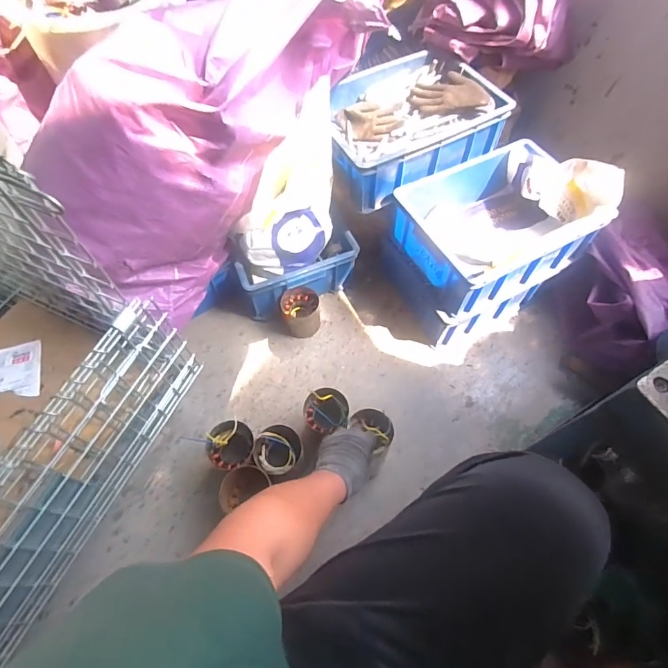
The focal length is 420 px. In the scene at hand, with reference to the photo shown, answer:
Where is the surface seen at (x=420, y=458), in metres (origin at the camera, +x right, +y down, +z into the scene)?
(0.181, 0.259, 0.900)

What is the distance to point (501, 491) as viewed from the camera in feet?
1.482

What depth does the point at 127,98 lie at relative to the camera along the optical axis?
24.26 inches

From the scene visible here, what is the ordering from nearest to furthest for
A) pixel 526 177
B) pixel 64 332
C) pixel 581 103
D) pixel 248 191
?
pixel 248 191 < pixel 64 332 < pixel 526 177 < pixel 581 103

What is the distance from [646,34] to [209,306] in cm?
125.9

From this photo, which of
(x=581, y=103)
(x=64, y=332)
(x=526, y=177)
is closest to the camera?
(x=64, y=332)

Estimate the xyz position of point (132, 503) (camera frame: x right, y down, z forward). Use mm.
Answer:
(-407, 339, 871)

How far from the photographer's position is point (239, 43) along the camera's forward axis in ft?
2.125

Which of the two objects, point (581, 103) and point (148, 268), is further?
point (581, 103)

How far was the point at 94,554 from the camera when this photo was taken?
2.688 ft

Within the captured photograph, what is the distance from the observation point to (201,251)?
32.72 inches

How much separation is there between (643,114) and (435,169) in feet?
1.976

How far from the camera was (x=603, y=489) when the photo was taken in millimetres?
825

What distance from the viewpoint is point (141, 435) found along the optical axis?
77.3cm

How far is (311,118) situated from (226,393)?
2.025 ft

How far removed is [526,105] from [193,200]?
3.618 feet

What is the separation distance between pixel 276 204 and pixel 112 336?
0.381 m

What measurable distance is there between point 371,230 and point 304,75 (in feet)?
1.249

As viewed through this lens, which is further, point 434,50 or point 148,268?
point 434,50

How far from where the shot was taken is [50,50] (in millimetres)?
974

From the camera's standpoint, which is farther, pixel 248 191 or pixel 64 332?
pixel 64 332

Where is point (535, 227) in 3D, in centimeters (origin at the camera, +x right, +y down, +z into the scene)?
(49.7, -26.5, 102.1)

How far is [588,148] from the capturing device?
1.187 metres
